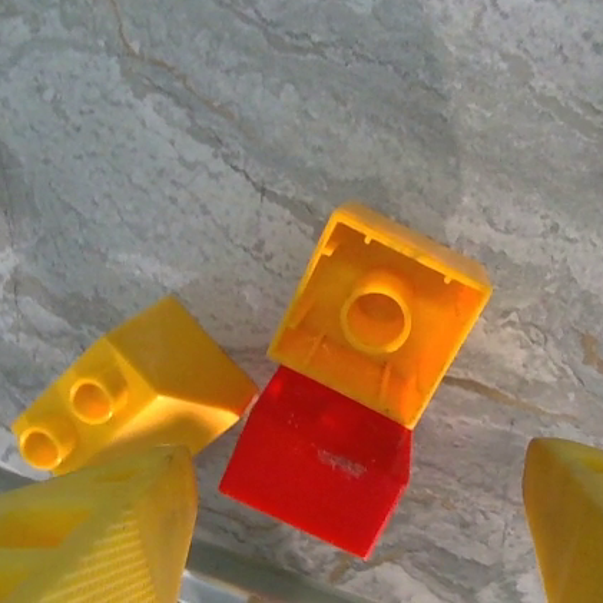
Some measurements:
### Ignore everything else; how wide is the small red plastic brick at x=318, y=463? No need to be exact.
0.03m

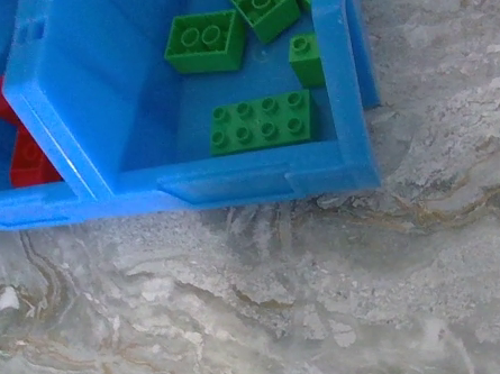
### Ignore everything else; how wide is the green brick at x=207, y=43? No need to be exact.
0.04m

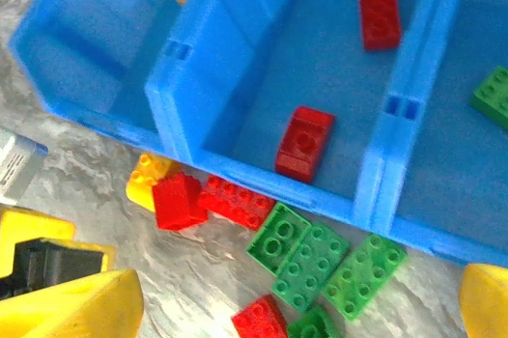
### Ignore everything else; how wide is the green lego at x=322, y=249? No need to be exact.
0.03m

